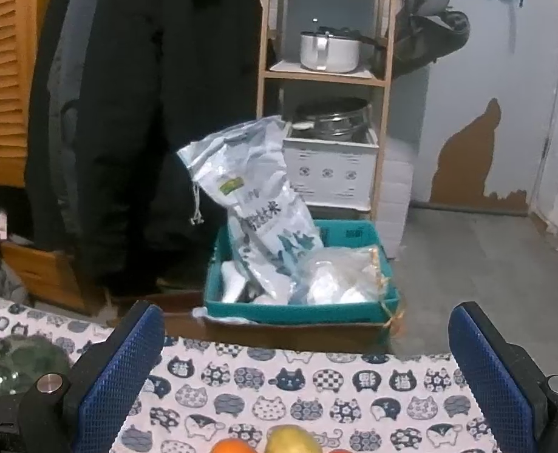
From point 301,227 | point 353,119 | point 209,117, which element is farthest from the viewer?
point 353,119

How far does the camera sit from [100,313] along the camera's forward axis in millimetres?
1055

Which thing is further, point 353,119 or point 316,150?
point 353,119

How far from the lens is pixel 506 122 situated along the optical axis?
1.469 m

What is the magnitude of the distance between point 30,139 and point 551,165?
2.054 metres

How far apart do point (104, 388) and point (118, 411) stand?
0.011m

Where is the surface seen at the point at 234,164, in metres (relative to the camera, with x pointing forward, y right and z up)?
(0.674, -0.081, 0.112)

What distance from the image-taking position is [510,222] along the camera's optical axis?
5.313 ft

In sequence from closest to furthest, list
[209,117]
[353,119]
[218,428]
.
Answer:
[218,428] < [209,117] < [353,119]

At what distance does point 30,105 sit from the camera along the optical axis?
67.0 cm

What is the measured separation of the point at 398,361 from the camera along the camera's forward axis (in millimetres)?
487

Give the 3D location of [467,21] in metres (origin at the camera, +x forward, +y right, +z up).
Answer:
(0.675, 0.419, 0.461)

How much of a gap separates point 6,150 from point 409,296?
4.292ft

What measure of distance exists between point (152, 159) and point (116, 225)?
6.08 inches

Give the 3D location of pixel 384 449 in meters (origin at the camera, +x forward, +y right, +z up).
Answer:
(0.393, 0.124, -0.280)

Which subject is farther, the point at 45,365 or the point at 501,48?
the point at 501,48

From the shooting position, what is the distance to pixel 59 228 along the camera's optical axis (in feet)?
2.511

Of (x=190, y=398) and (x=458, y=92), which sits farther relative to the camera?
(x=458, y=92)

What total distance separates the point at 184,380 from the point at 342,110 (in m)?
0.739

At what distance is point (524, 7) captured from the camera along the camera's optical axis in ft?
3.882

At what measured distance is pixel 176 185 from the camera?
744mm

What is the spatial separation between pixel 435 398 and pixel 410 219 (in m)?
1.296

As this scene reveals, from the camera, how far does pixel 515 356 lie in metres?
0.078
